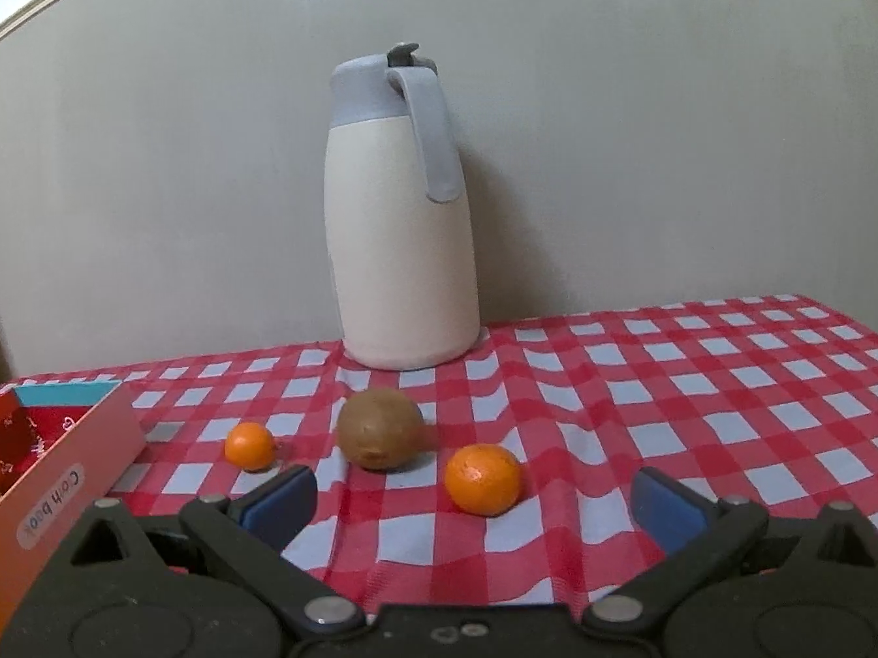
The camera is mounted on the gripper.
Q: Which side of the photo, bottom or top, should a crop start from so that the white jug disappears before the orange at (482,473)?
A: top
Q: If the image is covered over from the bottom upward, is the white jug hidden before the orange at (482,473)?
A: no
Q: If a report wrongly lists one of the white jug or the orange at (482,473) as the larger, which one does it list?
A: the orange
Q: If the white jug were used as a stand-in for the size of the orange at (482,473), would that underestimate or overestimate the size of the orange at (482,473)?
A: overestimate
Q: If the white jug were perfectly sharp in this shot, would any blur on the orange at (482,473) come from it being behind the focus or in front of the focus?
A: in front of the focus
